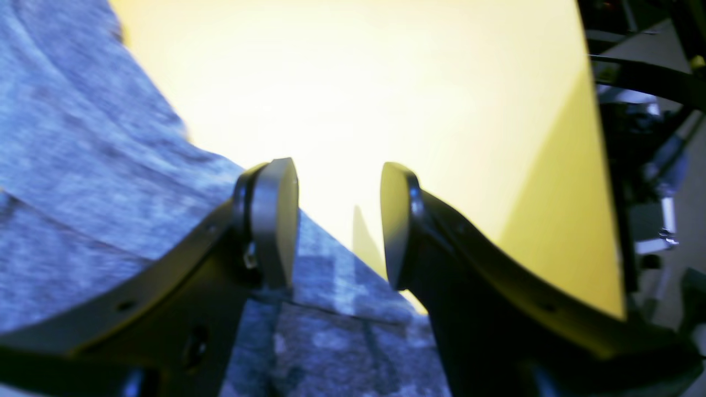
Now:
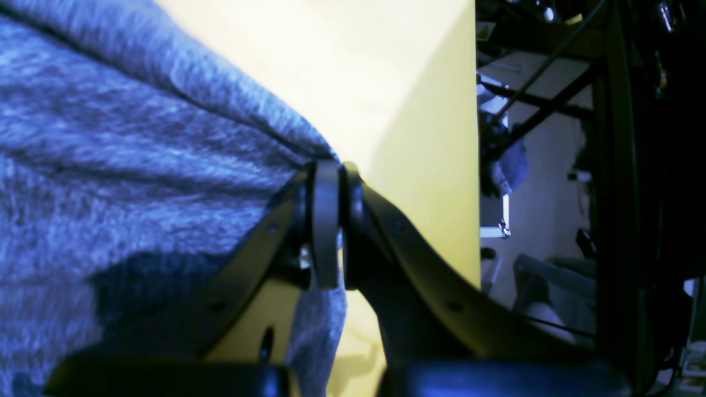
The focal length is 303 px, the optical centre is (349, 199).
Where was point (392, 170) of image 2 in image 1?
hidden
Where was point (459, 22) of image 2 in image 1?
[560, 106]
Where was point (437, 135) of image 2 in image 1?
[549, 240]
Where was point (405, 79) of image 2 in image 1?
[504, 193]
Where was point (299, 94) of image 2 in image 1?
hidden
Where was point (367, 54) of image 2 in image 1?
[462, 184]
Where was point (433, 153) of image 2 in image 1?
[548, 260]
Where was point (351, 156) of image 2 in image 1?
hidden
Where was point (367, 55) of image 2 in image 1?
[461, 185]
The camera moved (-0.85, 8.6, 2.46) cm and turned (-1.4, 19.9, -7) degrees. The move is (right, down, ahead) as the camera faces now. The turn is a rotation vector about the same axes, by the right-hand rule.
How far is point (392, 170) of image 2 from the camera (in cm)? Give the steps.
Match in image 1: hidden, so can't triangulate
Depth ≈ 20.7 cm
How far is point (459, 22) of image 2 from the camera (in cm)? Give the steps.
Match in image 1: (560, 106)
Lens distortion: small
Corrected for the turn = (560, 106) rotated by (1.4, -19.9, 7) degrees = (439, 130)
Shift in y = 130 − 22 = 108 px
Pixels from centre = 130 − 199 = -69 px
Depth = (focal length × move down − pixels from centre × move ahead) ÷ shift = (303 × 8.6 − (-69) × 2.46) ÷ 108 = (2605.8 − (-169.74)) ÷ 108 = 2775.54 ÷ 108 = 25.7 cm
